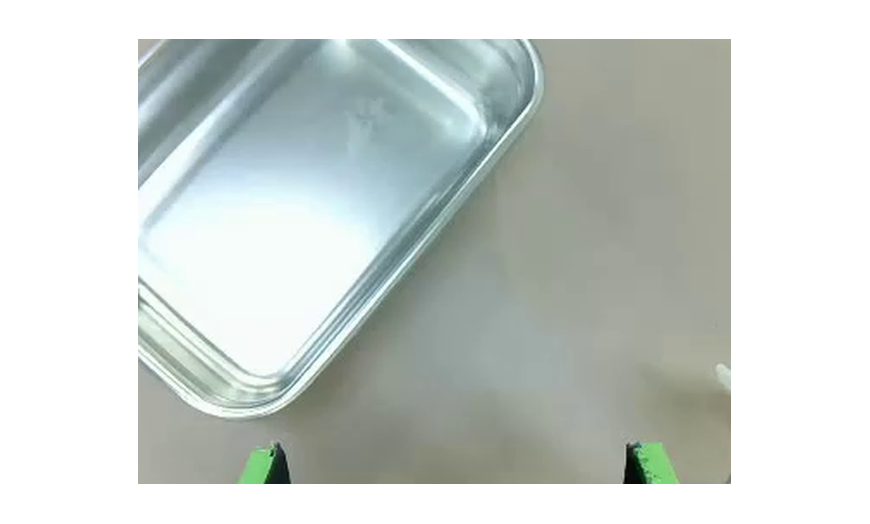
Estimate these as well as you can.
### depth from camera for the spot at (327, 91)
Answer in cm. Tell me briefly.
27.6 centimeters from the camera.

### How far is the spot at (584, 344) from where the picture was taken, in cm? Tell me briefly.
About 27.2 centimeters.

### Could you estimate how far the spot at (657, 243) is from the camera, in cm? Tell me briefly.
Looks like 28.6 centimeters.

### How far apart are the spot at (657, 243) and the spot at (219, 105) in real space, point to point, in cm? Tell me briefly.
Just about 21.5 centimeters.

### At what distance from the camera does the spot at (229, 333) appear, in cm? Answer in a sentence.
That's 25.1 centimeters.

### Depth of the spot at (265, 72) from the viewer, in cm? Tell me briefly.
Roughly 27.3 centimeters.

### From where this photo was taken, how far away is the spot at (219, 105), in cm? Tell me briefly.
Roughly 26.7 centimeters from the viewpoint.

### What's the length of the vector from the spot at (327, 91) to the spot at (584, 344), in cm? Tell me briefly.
About 16.3 centimeters.

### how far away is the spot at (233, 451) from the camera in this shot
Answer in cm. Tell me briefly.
Roughly 24.3 centimeters from the viewpoint.

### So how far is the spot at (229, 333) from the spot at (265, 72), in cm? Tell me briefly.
Just about 12.0 centimeters.

